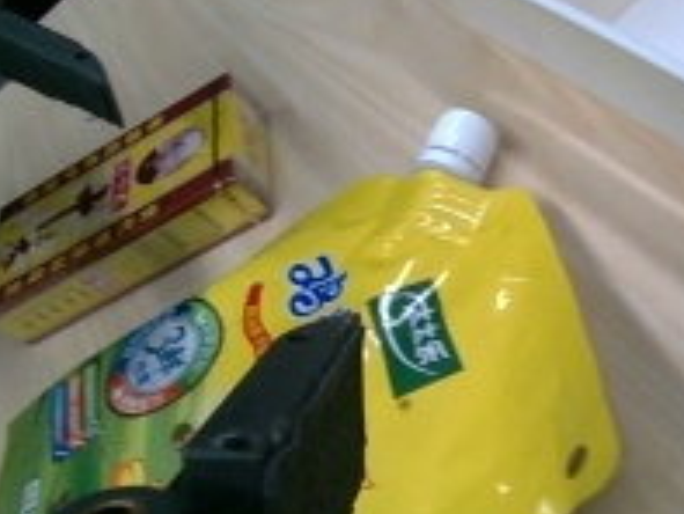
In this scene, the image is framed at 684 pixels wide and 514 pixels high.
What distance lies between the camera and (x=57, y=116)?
1.416 ft

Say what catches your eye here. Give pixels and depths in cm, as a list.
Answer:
- pouch (484, 432): 16.9 cm
- box (130, 210): 29.4 cm

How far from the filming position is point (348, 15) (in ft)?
1.069

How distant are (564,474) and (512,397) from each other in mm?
24

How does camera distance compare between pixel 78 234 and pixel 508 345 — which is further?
pixel 78 234

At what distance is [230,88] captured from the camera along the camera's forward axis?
0.300 meters

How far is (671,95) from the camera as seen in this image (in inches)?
6.18

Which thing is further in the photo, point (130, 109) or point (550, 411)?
point (130, 109)

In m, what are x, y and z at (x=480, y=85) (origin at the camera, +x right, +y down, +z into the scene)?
(0.047, -0.058, 0.256)

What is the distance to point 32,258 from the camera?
315 millimetres

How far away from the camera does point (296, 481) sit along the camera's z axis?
74 mm

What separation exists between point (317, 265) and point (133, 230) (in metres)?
0.082

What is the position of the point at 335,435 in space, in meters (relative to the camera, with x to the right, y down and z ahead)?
(-0.001, 0.020, 0.086)

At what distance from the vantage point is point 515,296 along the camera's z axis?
185 millimetres

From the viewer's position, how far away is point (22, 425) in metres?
0.276

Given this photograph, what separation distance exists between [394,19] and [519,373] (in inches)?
7.17

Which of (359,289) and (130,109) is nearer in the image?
(359,289)

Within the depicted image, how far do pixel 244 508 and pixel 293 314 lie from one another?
16.2 cm
